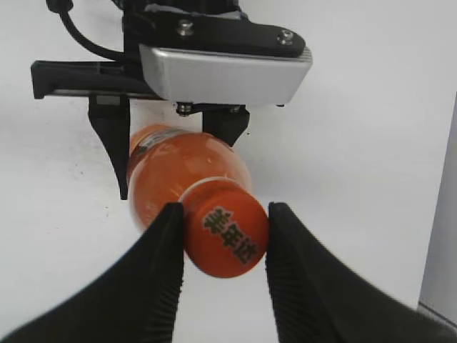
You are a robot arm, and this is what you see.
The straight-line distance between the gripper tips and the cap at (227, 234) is 0.5 inches.
